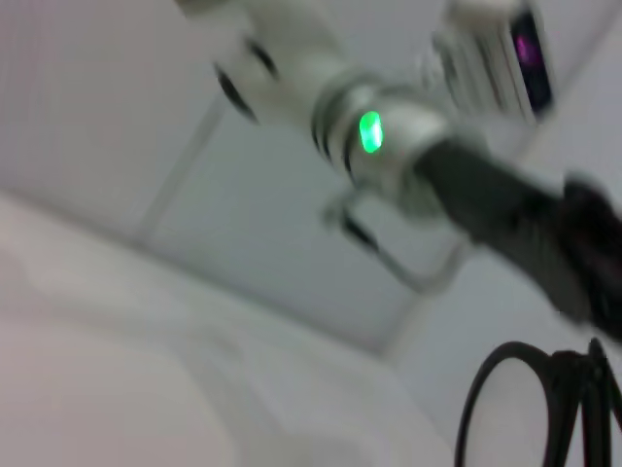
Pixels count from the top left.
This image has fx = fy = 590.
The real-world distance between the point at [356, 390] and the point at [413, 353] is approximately 10.7 centimetres.
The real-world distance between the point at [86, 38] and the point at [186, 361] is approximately 33.6 centimetres.
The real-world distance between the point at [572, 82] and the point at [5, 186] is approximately 66.7 centimetres.
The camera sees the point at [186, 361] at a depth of 55.3 centimetres.
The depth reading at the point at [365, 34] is 65.9 centimetres.
